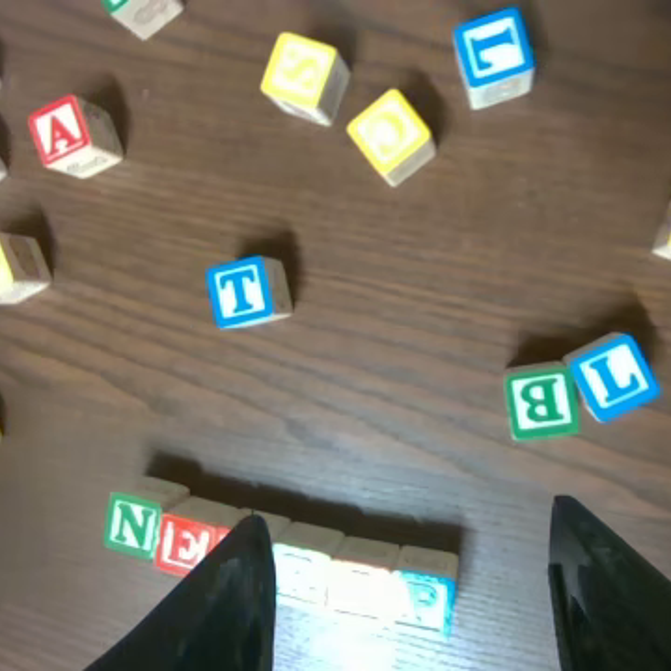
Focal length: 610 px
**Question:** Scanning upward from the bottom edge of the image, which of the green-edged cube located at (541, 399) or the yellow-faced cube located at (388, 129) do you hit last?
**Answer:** the yellow-faced cube

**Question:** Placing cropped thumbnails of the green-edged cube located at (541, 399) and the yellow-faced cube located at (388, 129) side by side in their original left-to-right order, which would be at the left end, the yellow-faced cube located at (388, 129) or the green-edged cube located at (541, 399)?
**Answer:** the yellow-faced cube

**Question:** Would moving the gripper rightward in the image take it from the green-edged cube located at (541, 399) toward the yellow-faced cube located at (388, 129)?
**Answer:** no

